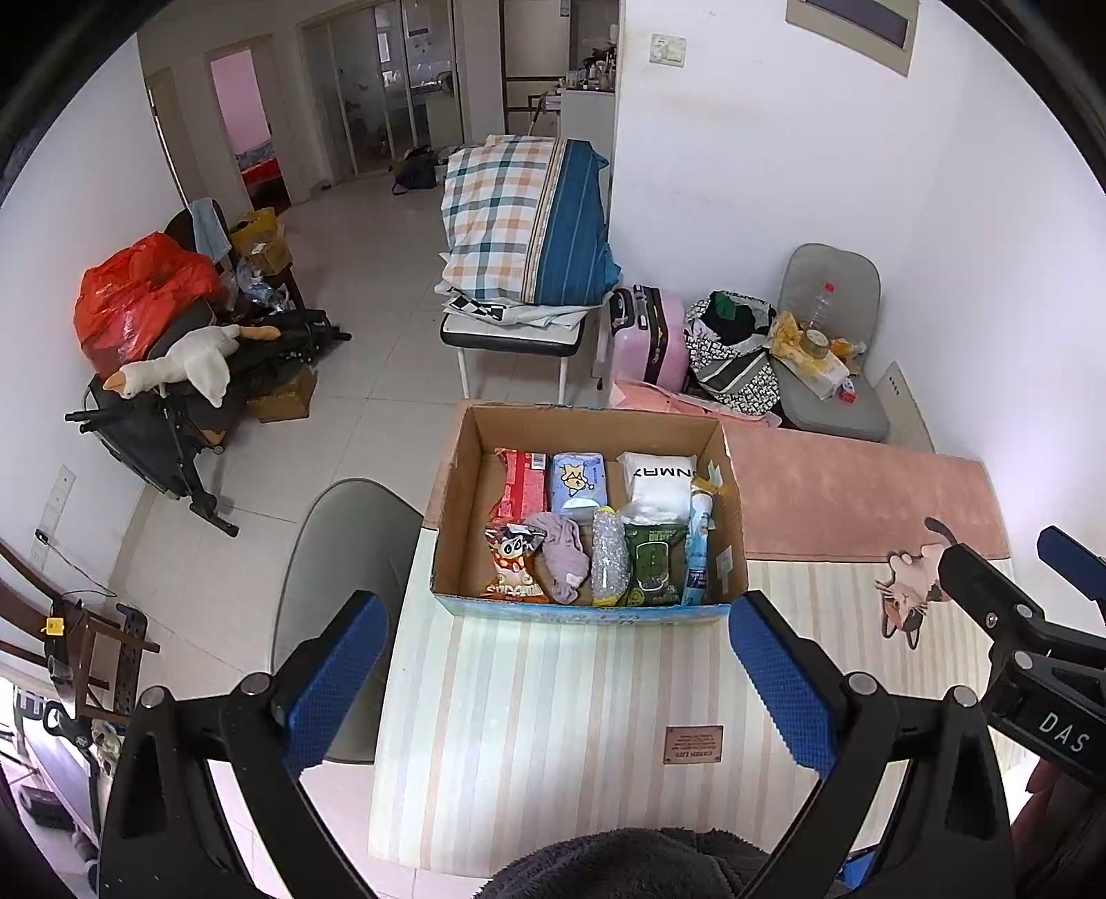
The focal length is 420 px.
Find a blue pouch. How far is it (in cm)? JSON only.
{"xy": [578, 478], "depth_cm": 58.0}
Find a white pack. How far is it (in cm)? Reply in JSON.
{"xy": [658, 482], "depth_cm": 54.0}
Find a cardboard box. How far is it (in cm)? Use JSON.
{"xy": [289, 401], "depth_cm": 156.6}
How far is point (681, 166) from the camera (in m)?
0.93
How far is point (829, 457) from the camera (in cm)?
63.9
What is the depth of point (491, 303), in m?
1.21
